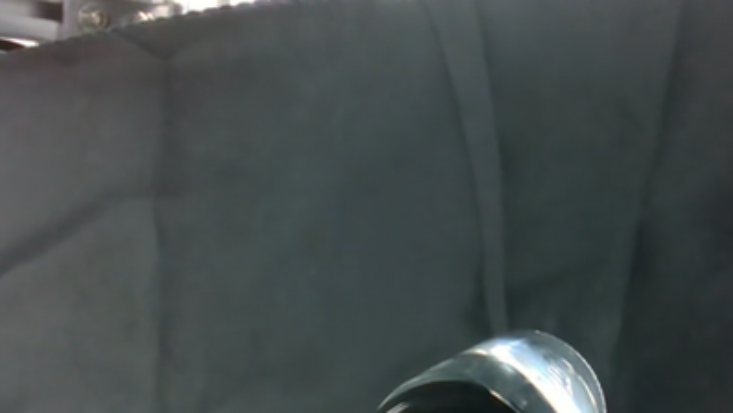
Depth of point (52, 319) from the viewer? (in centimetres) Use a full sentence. Point (52, 319) is at a depth of 47.4 centimetres.
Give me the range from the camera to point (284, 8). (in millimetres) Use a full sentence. Seen from the camera, point (284, 8) lies at a depth of 392 millimetres.
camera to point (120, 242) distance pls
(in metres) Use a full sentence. Point (120, 242) sits 0.448 metres from the camera.
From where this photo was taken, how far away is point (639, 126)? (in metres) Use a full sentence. The range from the camera to point (639, 126) is 0.314 metres.
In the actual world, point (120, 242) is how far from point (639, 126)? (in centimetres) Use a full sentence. distance from point (120, 242) to point (639, 126) is roughly 27.3 centimetres
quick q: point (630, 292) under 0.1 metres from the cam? no
